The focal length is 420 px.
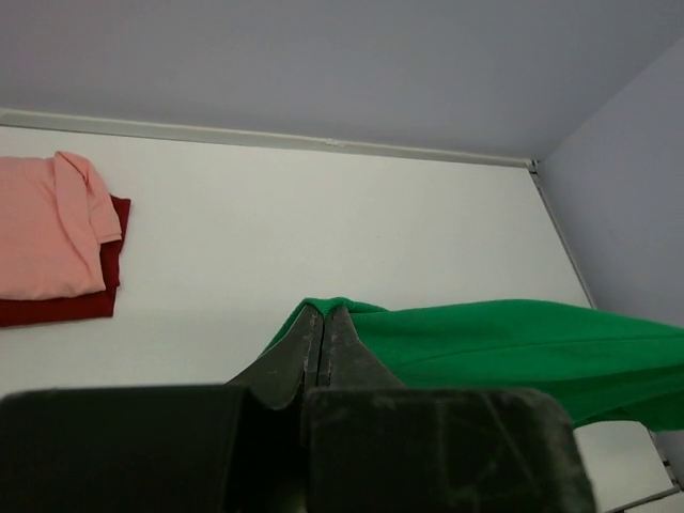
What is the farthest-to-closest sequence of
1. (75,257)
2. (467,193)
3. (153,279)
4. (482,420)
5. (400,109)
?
1. (467,193)
2. (400,109)
3. (153,279)
4. (75,257)
5. (482,420)

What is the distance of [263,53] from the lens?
0.642 m

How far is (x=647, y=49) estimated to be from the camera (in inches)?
30.52

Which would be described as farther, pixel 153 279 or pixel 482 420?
pixel 153 279

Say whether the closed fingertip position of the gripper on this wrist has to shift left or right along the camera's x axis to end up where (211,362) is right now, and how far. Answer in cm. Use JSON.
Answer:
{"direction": "left", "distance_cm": 17.6}

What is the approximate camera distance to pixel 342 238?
0.731 meters

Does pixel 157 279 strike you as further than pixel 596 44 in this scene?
No

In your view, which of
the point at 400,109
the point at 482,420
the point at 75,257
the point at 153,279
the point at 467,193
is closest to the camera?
the point at 482,420

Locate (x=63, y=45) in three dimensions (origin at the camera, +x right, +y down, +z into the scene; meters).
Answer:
(-0.389, -0.300, 0.572)

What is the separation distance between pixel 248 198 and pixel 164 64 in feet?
0.769

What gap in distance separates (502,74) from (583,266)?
0.470 meters

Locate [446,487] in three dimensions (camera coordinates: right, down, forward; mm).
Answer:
(7, 16, 29)

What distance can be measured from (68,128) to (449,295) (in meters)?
0.692

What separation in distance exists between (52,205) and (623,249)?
1011mm

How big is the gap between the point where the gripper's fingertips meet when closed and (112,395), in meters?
0.116

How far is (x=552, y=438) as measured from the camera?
32 mm

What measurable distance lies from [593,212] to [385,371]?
1.002 metres

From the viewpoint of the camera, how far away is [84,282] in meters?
0.523

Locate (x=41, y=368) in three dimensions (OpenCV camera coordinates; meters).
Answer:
(-0.366, 0.127, 0.499)

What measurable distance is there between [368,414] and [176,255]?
2.092ft

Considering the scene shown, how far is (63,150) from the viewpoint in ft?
2.089

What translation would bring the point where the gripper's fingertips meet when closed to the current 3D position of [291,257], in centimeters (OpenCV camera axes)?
(-8.1, -2.5, 53.1)

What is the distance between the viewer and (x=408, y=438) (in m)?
0.032

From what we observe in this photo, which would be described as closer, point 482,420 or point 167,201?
point 482,420

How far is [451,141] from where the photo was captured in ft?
3.013

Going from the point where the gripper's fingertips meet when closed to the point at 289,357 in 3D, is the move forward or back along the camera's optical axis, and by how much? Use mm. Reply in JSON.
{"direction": "back", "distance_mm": 56}

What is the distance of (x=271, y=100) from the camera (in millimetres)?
727
